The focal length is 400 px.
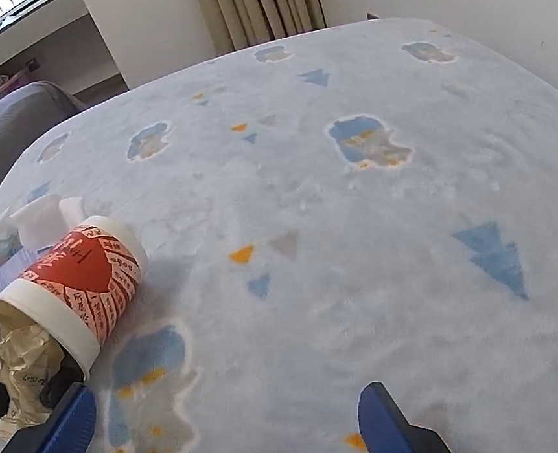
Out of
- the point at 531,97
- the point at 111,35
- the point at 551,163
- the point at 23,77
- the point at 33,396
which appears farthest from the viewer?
the point at 23,77

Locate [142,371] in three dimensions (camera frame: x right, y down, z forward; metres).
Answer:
(-0.072, 0.076, 0.193)

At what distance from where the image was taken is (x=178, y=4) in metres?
1.698

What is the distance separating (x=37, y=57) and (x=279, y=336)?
2.777 metres

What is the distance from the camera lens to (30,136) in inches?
35.24

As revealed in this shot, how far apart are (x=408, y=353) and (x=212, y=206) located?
176mm

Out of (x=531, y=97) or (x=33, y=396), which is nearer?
(x=33, y=396)

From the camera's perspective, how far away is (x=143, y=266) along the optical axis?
23.2 centimetres

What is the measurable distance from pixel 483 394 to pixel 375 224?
119 mm

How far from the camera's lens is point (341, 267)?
0.217 metres

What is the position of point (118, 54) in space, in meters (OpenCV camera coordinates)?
(-0.787, -0.927, 1.817)

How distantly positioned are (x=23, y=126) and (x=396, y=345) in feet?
3.474

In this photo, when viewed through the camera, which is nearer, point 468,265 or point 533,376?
point 533,376

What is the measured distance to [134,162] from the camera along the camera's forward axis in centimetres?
38.4

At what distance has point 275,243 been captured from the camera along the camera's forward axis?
0.243 metres

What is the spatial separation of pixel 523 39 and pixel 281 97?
1.457 feet

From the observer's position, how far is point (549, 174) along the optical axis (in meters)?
0.235

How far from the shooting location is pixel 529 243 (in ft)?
0.647

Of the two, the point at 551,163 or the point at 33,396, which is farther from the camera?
the point at 551,163

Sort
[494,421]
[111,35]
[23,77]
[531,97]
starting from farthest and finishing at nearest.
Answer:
1. [23,77]
2. [111,35]
3. [531,97]
4. [494,421]

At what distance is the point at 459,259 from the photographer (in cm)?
20.2

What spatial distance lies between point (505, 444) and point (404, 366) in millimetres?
59

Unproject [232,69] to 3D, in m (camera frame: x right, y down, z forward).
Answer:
(-0.058, -0.221, 0.524)
